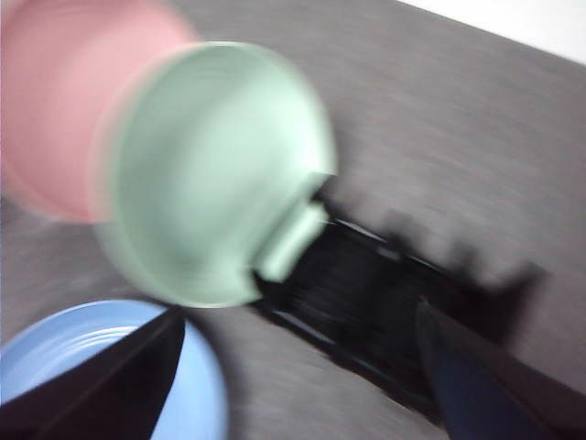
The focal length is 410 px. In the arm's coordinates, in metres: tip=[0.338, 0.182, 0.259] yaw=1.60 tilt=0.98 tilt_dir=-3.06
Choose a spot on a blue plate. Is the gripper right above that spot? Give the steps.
Blue plate: pixel (56, 344)
Where the gripper would land: (321, 434)
Error right in the picture ≈ -0.218 m
Error up in the picture ≈ 0.065 m
Picture right, in the arm's axes = (cos(yaw), sin(yaw)) = (cos(1.60), sin(1.60)) = (-0.029, 1.000)
Picture up, in the arm's axes = (-sin(yaw), cos(yaw)) = (-1.000, -0.029)
Move = error right · picture right + error up · picture up = -0.218 · (-0.029, 1.000) + 0.065 · (-1.000, -0.029) = (-0.059, -0.220) m
Goal = tip + move = (0.338, 0.182) + (-0.059, -0.220) = (0.279, -0.038) m
Distance to move = √((-0.059)² + (-0.220)²) = 0.228 m
Lined up (within 0.02 m)? 0.228 ≥ 0.02, so no
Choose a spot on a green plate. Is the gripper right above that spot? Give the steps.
Green plate: pixel (224, 153)
Where the gripper would land: (321, 434)
Error right in the picture ≈ -0.071 m
Error up in the picture ≈ 0.190 m
Picture right, in the arm's axes = (cos(yaw), sin(yaw)) = (cos(1.60), sin(1.60)) = (-0.029, 1.000)
Picture up, in the arm's axes = (-sin(yaw), cos(yaw)) = (-1.000, -0.029)
Move = error right · picture right + error up · picture up = -0.071 · (-0.029, 1.000) + 0.190 · (-1.000, -0.029) = (-0.188, -0.077) m
Goal = tip + move = (0.338, 0.182) + (-0.188, -0.077) = (0.150, 0.105) m
Distance to move = √((-0.188)² + (-0.077)²) = 0.203 m
Lined up (within 0.02 m)? 0.203 ≥ 0.02, so no
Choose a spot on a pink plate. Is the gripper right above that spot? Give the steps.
Pink plate: pixel (71, 52)
Where the gripper would land: (321, 434)
Error right in the picture ≈ -0.206 m
Error up in the picture ≈ 0.278 m
Picture right, in the arm's axes = (cos(yaw), sin(yaw)) = (cos(1.60), sin(1.60)) = (-0.029, 1.000)
Picture up, in the arm's axes = (-sin(yaw), cos(yaw)) = (-1.000, -0.029)
Move = error right · picture right + error up · picture up = -0.206 · (-0.029, 1.000) + 0.278 · (-1.000, -0.029) = (-0.272, -0.214) m
Goal = tip + move = (0.338, 0.182) + (-0.272, -0.214) = (0.066, -0.032) m
Distance to move = √((-0.272)² + (-0.214)²) = 0.346 m
Lined up (within 0.02 m)? 0.346 ≥ 0.02, so no
